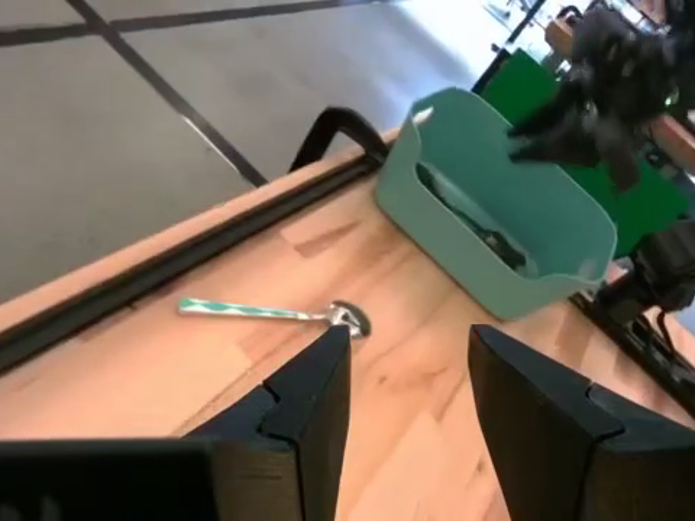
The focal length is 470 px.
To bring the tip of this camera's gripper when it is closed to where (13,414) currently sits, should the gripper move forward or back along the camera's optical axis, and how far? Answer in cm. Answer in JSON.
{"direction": "forward", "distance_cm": 18.5}

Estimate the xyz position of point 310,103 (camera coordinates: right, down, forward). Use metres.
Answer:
(-0.166, -0.720, 2.167)

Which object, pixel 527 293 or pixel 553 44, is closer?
pixel 527 293

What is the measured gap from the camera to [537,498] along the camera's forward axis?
0.072m

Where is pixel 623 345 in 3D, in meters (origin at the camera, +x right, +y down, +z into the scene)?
(0.384, 0.118, 0.630)

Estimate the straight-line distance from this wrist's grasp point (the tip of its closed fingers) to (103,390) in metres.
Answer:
0.288

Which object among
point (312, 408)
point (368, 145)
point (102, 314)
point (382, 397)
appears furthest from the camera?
point (368, 145)

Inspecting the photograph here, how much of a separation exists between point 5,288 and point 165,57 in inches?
45.86

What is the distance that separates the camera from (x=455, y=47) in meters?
3.419

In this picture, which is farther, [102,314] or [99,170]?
[99,170]

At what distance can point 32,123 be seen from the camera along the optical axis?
144.6 cm

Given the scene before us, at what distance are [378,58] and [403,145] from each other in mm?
2495

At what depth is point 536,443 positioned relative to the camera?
0.072m

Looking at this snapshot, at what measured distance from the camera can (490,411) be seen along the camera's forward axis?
91 mm

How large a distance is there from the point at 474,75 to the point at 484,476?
3307 millimetres

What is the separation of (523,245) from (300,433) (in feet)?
2.078

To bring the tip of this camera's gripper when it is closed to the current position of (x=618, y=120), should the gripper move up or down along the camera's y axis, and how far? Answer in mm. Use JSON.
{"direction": "up", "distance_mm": 135}

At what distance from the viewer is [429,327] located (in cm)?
49.3

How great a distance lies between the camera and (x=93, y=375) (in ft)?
1.067

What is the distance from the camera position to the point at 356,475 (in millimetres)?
365

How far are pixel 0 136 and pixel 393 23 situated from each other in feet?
8.275

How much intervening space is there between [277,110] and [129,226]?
35.53 inches

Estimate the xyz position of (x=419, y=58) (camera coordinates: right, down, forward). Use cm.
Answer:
(46.7, -130.6, 302.0)

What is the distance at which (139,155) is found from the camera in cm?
155.0

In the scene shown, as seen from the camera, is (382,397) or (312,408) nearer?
(312,408)

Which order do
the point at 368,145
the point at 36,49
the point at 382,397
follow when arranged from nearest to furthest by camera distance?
the point at 382,397, the point at 368,145, the point at 36,49

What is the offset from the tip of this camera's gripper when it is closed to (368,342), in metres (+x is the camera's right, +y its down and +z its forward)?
(0.006, 0.058, 0.338)
